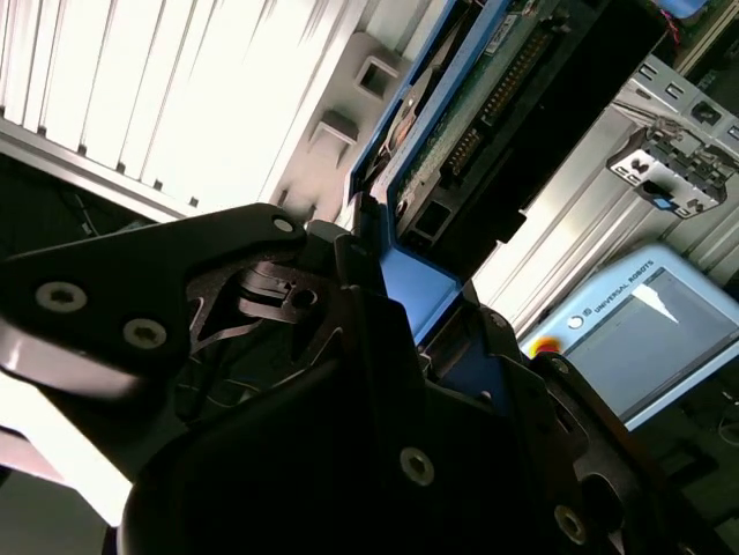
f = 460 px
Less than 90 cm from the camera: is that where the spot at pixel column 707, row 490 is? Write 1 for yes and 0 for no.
0
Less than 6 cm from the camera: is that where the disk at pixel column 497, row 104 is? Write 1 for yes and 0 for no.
0
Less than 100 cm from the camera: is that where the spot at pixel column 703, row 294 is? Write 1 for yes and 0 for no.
1
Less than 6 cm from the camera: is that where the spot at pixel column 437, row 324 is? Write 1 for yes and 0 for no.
0
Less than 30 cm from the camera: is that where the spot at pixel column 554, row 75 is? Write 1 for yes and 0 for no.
1
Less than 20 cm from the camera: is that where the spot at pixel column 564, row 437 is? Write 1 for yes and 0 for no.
1
